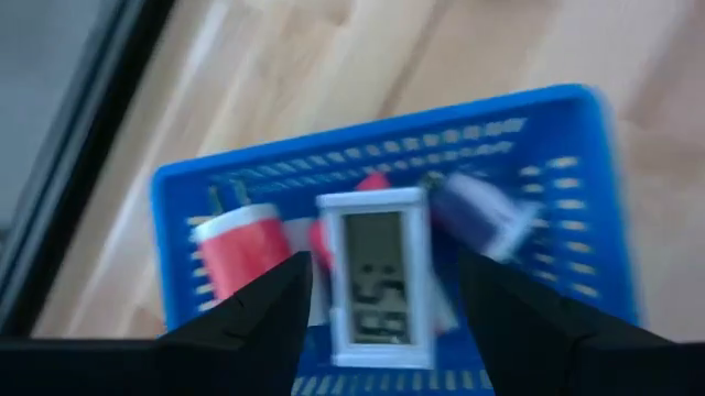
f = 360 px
I'd like to know the vertical offset, gripper frame, from my fingers' line to the small white LCD clock at x=375, y=274. Answer in a sentence. It's 1.0 cm down.
How far away along the pointing direction is the small white LCD clock at x=375, y=274 from the gripper fingertips? Tell me briefly. 0.9 cm forward.
What's the horizontal offset of the small white LCD clock at x=375, y=274 from the tool tip in this view? Tell me briefly. Best guess: 0.4 cm to the left.
